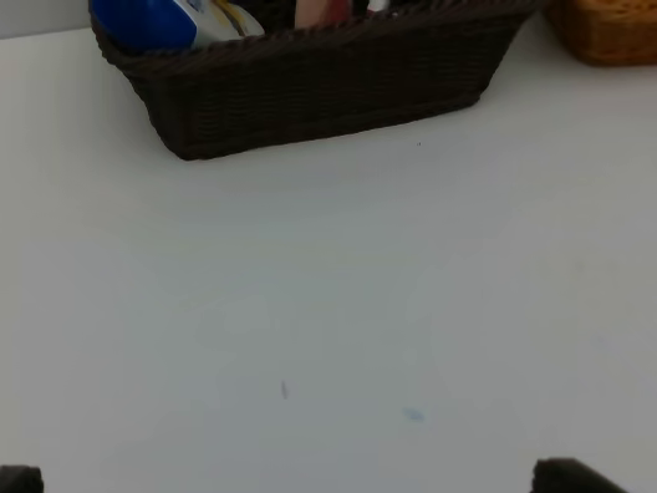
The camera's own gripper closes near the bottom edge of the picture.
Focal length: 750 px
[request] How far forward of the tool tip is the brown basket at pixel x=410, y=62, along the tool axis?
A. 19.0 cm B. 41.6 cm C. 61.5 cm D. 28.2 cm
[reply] B
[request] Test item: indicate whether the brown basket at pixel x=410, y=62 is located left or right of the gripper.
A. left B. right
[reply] B
